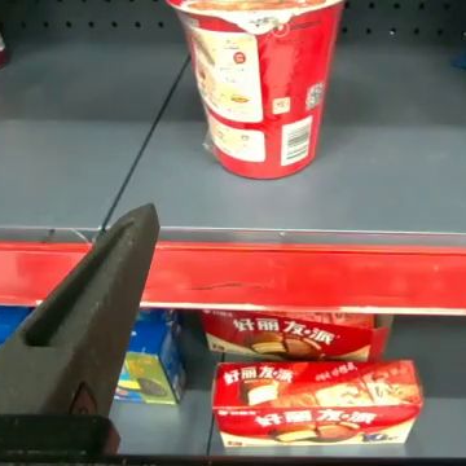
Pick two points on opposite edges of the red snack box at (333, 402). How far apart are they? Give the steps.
True size: about 23.1 cm
Edge pixels: (214, 405), (422, 401)
Apparent size = sqrt((422 - 214)^2 + (405 - 401)^2) = 208 px
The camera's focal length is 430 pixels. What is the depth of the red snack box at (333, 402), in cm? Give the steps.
Distance from the camera = focal length * true size / apparent size = 430 * 23.1 / 208 = 47.8 cm
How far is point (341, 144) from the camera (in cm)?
30.8
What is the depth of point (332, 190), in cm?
26.7
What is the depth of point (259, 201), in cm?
26.1
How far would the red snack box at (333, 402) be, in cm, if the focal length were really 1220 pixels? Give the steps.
Distance from the camera = focal length * true size / apparent size = 1220 * 23.1 / 208 = 135.5 cm
